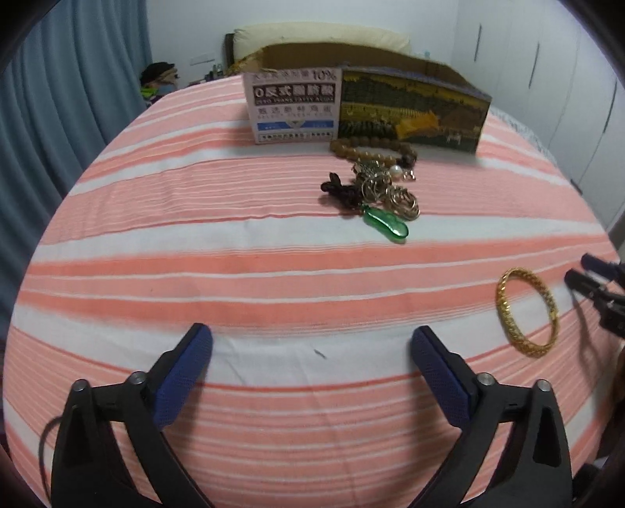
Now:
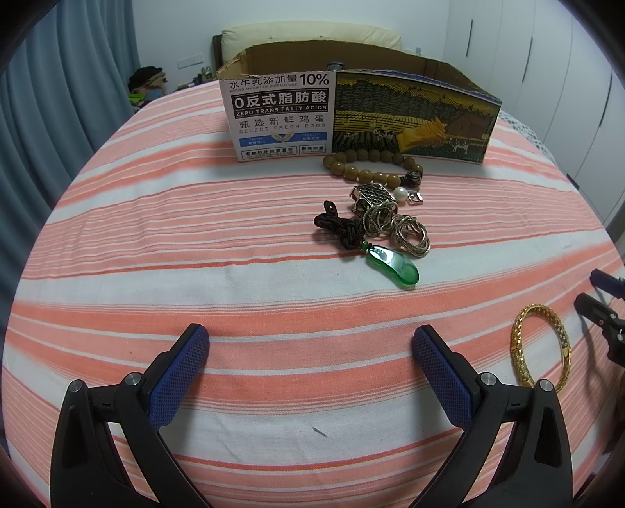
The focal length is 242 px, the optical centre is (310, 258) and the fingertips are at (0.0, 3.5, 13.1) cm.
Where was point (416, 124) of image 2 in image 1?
[412, 115]
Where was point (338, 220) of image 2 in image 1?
[341, 186]
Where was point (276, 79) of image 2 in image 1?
[291, 73]
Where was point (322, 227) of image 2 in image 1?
[327, 191]
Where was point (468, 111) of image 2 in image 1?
[459, 105]
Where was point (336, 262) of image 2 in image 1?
[338, 219]
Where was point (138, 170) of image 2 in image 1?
[163, 149]
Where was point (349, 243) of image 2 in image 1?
[349, 202]
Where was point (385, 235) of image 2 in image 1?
[380, 202]
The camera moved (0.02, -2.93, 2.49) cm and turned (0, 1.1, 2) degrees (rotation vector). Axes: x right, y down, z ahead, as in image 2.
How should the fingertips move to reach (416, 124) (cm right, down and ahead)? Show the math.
In image 1: (412, 115)
Lens distortion: too large to triangulate
Estimated depth: about 18.0 cm
Right of the camera: about 9.8 cm
Down from the camera: about -12.3 cm
Offset = (right, down, depth) - fingertips = (9.8, -12.3, 18.0) - (0.0, 3.5, 13.1) = (9.8, -15.8, 4.9) cm
Is that point where the fingertips would close? no
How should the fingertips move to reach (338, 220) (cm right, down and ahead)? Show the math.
In image 1: (341, 186)
Lens distortion: small
Corrected for the turn = (341, 186) rotated by (0, -1.1, -2) degrees = (334, 185)
Disparity in y = 185 - 220 = -35 px
Pixels from centre = 185 - 258 = -73 px
Depth = (focal length * move down - pixels from centre * move ahead) / disparity = (242 * (-2.93) - (-73) * 2.49) / (-35) = (-709.06 - (-181.77)) / (-35) = -527.29 / (-35) = 15.1 cm
Right of the camera = (x - centre x) * depth / focal length = (338 - 310) * 15.1 / 242 = 1.7 cm
Down from the camera = (y - centre y) * depth / focal length = (220 - 258) * 15.1 / 242 = -2.4 cm
Offset = (right, down, depth) - fingertips = (1.7, -2.4, 15.1) - (0.0, 3.5, 13.1) = (1.7, -5.9, 2.0) cm
Is that point where the fingertips would close? no
